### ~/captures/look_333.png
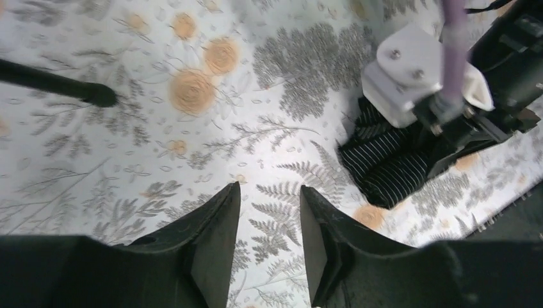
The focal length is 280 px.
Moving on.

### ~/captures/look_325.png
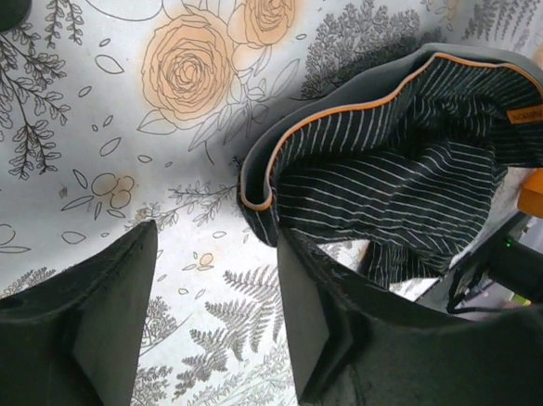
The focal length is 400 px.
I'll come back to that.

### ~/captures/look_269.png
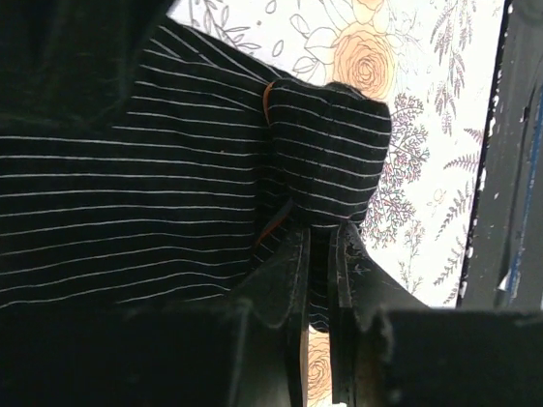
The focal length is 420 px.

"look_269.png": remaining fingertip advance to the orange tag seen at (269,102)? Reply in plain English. 3.2 cm forward.
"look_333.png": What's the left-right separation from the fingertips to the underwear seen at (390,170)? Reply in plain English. It's 12.3 cm right.
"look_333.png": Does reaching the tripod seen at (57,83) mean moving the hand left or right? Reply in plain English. I'm going with left.
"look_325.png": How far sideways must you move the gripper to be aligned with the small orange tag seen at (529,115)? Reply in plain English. 19.7 cm right, approximately.
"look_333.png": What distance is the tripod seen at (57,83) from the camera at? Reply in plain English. About 18.0 cm from the camera.
